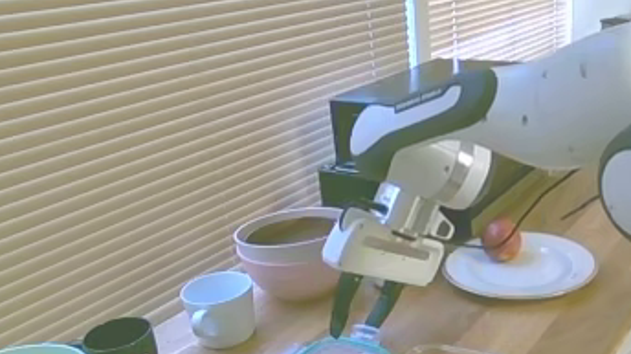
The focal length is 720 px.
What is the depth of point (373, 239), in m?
0.957
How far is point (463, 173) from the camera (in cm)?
86.0
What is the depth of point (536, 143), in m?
0.686
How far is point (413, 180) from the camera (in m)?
0.850
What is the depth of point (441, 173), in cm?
85.1
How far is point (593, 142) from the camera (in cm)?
65.4
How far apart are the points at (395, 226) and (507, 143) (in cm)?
29.3
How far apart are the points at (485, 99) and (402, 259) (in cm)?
36.1
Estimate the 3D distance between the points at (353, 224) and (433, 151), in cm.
15.2
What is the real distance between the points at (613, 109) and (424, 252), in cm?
46.5
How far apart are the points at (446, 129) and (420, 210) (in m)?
0.237
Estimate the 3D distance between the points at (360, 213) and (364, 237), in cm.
3.1
